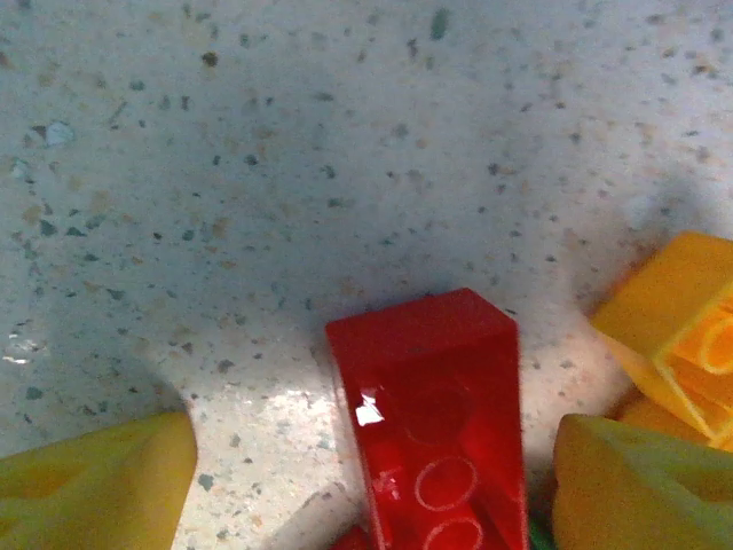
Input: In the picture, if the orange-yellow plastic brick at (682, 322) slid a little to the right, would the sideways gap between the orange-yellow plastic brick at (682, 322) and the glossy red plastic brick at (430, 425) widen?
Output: yes
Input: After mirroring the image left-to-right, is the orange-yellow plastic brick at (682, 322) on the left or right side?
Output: left
